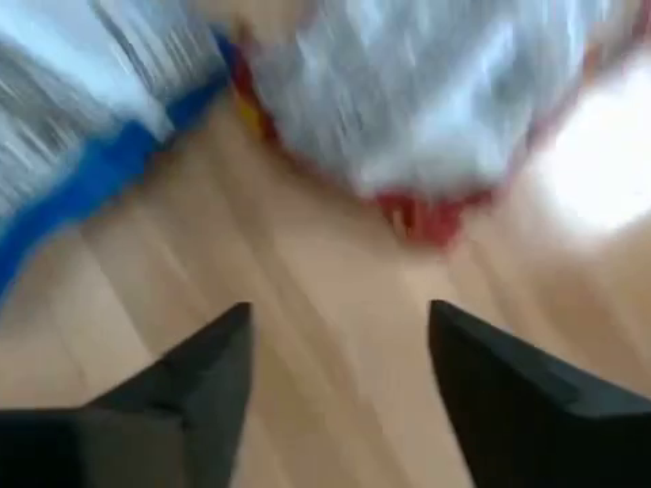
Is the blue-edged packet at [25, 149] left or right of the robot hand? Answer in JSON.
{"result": "left"}
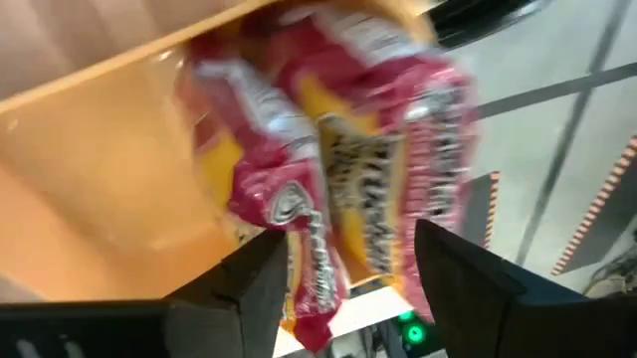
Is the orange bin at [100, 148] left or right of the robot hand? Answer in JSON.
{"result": "left"}
